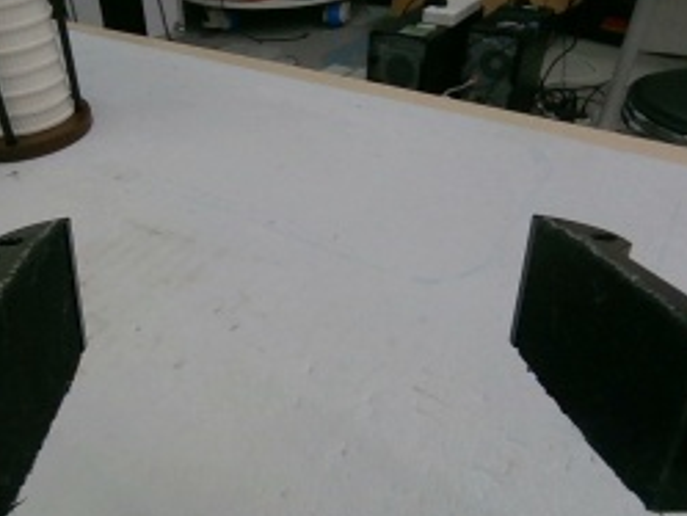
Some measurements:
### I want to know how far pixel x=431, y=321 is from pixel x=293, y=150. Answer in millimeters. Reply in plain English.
From pixel x=431, y=321 to pixel x=293, y=150 it is 185 mm.

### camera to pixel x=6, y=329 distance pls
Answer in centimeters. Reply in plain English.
Pixel x=6, y=329 is at a depth of 7.6 cm.

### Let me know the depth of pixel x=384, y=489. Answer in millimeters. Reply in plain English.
The z-distance from the camera to pixel x=384, y=489 is 206 mm.

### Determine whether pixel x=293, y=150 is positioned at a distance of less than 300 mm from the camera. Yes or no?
no

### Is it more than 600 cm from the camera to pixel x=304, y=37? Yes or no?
no

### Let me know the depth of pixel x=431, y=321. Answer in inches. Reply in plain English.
From the viewpoint of this photo, pixel x=431, y=321 is 11.0 in away.

